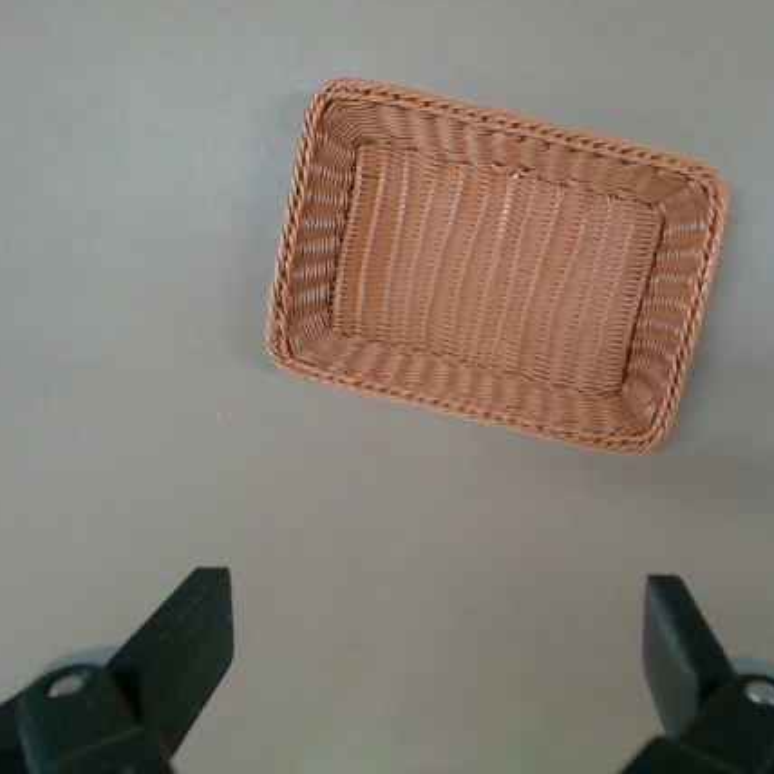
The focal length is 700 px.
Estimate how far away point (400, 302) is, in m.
0.627
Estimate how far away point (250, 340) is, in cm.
63.9
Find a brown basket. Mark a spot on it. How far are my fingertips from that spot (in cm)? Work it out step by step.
Where the fingertips would meet: at (439, 612), depth ≈ 16.4 cm
Brown basket: at (487, 266), depth ≈ 62.0 cm
Forward = object depth - fingertip depth = 62.0 - 16.4 = 45.6 cm
Right of the fingertips ≈ 1.4 cm
Down from the fingertips ≈ -13.4 cm
Total distance = √(forward² + right² + down²) = √(45.6² + 1.4² + (-13.4)²) = 47.5 cm
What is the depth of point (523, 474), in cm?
65.1
